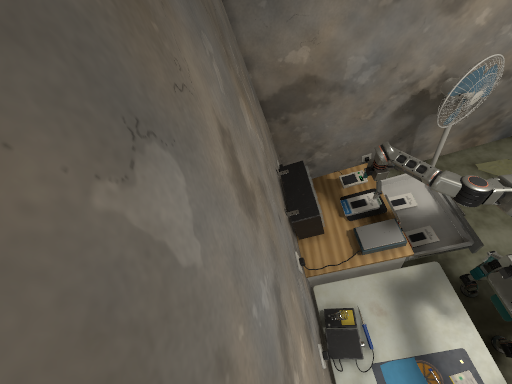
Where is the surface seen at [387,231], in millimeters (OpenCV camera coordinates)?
(672, 202, 1261)

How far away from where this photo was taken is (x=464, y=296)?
170.8 centimetres

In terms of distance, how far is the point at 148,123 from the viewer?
0.24 meters

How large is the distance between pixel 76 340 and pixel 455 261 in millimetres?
2364

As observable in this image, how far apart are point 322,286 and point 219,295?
118.6 cm

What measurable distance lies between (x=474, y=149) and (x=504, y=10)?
1252 millimetres

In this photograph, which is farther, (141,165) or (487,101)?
(487,101)

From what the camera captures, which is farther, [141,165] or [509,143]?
[509,143]

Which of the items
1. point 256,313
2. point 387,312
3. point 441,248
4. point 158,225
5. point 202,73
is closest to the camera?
point 158,225

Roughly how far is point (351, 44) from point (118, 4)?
1476 millimetres

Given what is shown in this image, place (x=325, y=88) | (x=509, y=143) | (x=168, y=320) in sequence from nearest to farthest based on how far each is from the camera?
(x=168, y=320) → (x=325, y=88) → (x=509, y=143)

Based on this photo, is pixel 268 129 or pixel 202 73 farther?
pixel 268 129

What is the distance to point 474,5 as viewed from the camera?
4.274ft

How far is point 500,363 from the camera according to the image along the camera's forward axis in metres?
1.49

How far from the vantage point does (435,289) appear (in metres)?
1.17

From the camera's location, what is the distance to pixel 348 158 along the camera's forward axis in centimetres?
218.4

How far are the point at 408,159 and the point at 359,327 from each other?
0.81m

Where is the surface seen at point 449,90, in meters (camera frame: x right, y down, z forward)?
(1.128, -0.592, 1.438)

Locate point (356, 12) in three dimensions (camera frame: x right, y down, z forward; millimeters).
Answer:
(515, -921, 1265)

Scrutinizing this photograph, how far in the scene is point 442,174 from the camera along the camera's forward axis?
0.93 m

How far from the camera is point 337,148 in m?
2.06

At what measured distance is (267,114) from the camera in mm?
1708

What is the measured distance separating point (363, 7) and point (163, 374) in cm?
163.2
